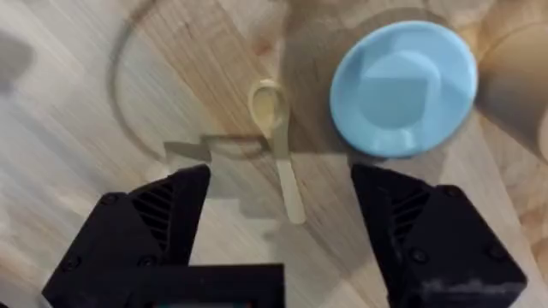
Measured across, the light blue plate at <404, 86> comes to 7.9 cm.
